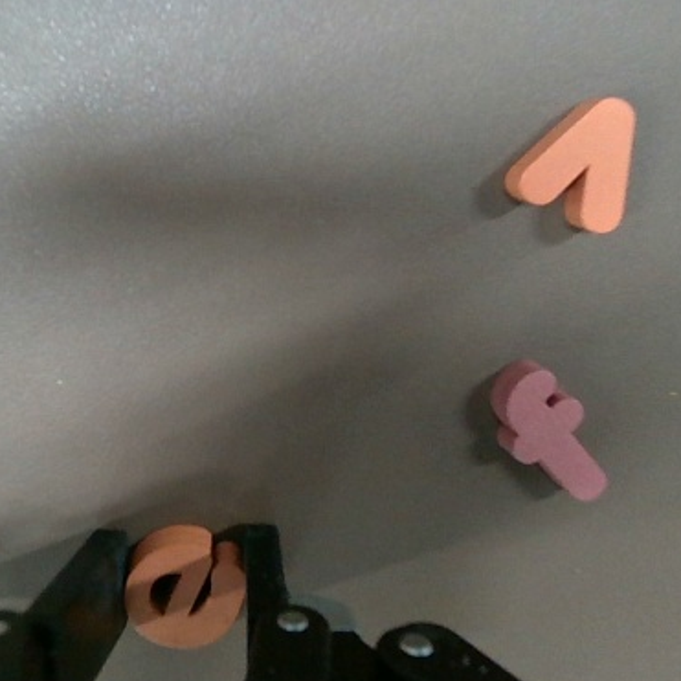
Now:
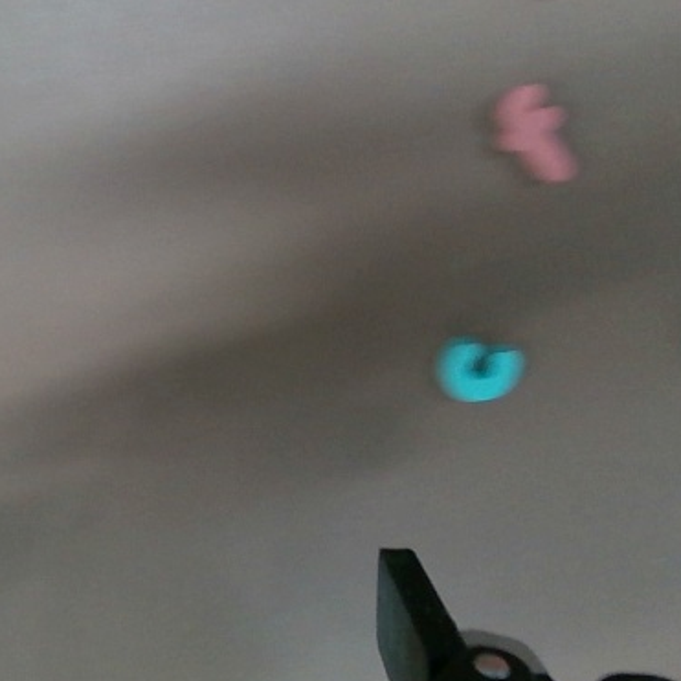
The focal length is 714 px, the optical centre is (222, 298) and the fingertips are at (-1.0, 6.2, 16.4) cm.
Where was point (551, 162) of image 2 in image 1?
[574, 479]
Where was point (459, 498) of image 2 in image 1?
out of view
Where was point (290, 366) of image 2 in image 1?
out of view
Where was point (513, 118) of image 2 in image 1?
[515, 420]
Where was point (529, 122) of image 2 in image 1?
[541, 420]
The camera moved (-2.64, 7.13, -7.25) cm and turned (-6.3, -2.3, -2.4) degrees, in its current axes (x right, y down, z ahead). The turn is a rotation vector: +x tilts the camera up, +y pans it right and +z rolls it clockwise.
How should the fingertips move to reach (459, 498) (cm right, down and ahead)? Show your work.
In image 1: out of view, so can't triangulate
Estimated depth ≈ 27.3 cm
Right of the camera = (x - centre x) × depth / focal length = (459 - 222) × 27.3 / 714 = 9.1 cm
Down from the camera = (y - centre y) × depth / focal length = (498 - 298) × 27.3 / 714 = 7.6 cm
Offset = (right, down, depth) - fingertips = (9.1, 7.6, 27.3) - (-1.0, 6.2, 16.4) = (10.1, 1.4, 10.9) cm
Between the fingers? no
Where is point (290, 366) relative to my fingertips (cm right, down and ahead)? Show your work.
In image 1: out of view, so can't triangulate
Estimated depth ≈ 25.3 cm
Right of the camera = (x - centre x) × depth / focal length = (290 - 222) × 25.3 / 714 = 2.4 cm
Down from the camera = (y - centre y) × depth / focal length = (366 - 298) × 25.3 / 714 = 2.4 cm
Offset = (right, down, depth) - fingertips = (2.4, 2.4, 25.3) - (-1.0, 6.2, 16.4) = (3.4, -3.8, 8.9) cm
Between the fingers? no
